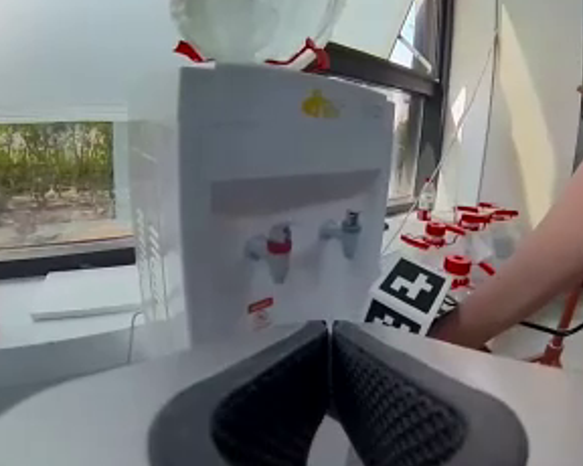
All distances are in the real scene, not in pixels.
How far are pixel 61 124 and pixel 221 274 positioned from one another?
0.757m

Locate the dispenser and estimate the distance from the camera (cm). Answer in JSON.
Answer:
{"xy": [280, 195], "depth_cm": 31.3}

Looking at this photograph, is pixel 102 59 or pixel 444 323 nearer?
pixel 444 323

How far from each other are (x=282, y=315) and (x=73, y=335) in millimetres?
455

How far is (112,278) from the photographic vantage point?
2.465ft

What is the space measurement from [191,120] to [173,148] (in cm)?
3.0

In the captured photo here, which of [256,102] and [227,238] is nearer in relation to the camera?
[256,102]

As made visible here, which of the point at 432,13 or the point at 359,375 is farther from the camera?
the point at 432,13

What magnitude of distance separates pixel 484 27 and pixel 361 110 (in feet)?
4.670

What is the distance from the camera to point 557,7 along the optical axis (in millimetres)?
797

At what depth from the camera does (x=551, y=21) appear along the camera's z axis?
0.843 metres

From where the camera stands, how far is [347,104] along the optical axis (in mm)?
322

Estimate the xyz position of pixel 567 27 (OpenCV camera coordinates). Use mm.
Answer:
(1181, -832, 800)

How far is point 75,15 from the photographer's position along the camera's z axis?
0.597 meters

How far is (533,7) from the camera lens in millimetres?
881

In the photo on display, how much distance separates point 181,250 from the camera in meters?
0.269

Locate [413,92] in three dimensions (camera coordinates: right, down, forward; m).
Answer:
(0.614, -0.697, 1.344)

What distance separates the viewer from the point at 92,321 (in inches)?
23.80
